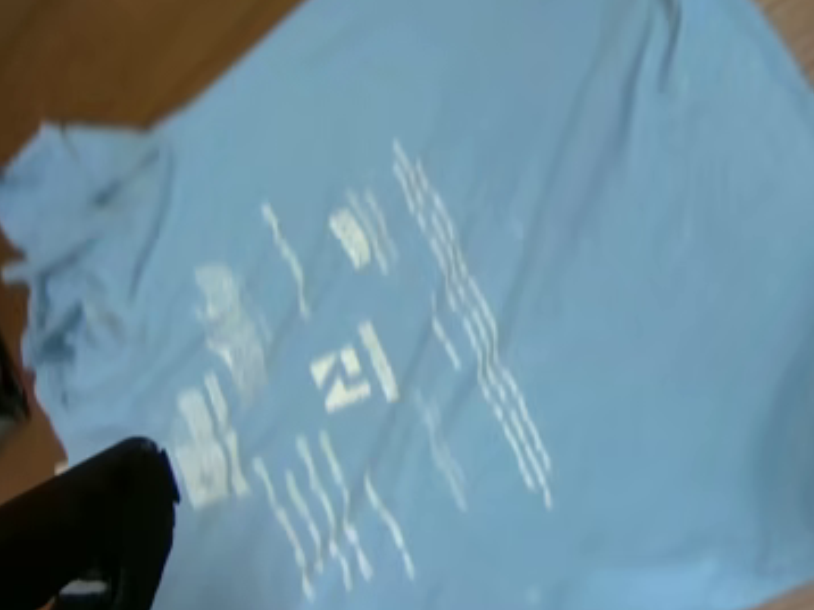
Q1. in the photo, which way should the gripper shift sideways to get out of the way of the fabric seen at (489, 287)?
A: right
B: left
A1. A

Q2. Would the fingertips end up beyond the fabric seen at (489, 287) if the gripper moved forward exactly 50 cm?
A: Yes
B: No
A2. A

